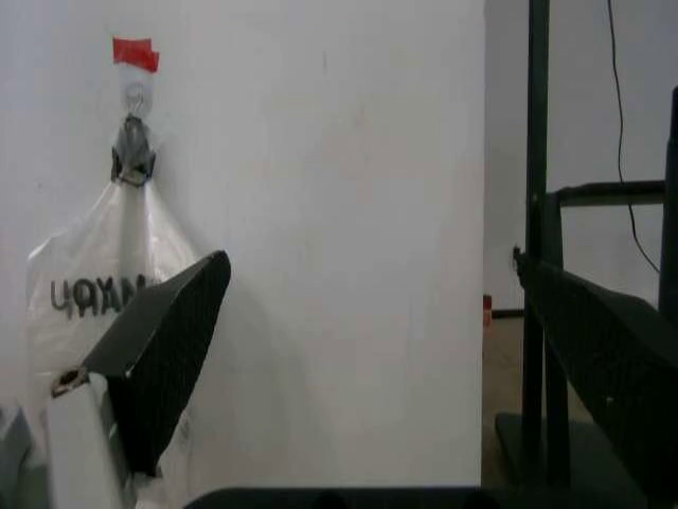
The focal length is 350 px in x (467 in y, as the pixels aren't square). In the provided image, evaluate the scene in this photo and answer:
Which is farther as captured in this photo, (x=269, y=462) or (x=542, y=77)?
(x=542, y=77)

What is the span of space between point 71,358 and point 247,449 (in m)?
0.25

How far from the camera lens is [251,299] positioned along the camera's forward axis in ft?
1.61

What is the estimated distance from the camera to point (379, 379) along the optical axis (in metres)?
0.51

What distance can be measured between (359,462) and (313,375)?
12.2cm

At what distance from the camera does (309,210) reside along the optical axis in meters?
0.52

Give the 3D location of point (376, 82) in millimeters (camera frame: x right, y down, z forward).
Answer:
(65, -206, 540)

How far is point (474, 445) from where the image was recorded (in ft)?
1.77

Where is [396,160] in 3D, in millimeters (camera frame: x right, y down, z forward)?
(97, -114, 543)

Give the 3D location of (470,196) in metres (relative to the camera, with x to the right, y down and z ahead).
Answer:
(0.216, -0.072, 0.547)

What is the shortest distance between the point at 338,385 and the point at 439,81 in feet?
1.29

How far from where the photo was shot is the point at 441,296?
53.8cm

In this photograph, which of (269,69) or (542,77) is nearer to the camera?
(269,69)

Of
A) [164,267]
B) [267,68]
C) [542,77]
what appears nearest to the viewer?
[164,267]

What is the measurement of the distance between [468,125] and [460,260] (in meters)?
0.17

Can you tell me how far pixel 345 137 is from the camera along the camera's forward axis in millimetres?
536

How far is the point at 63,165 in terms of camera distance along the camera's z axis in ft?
1.52

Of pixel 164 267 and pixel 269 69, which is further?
pixel 269 69

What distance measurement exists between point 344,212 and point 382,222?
0.06 meters

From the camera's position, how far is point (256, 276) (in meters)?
0.49

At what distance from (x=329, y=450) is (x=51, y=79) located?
55.5cm

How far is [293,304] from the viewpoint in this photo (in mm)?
500

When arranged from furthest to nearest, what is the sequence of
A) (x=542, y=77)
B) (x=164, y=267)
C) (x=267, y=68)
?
(x=542, y=77), (x=267, y=68), (x=164, y=267)
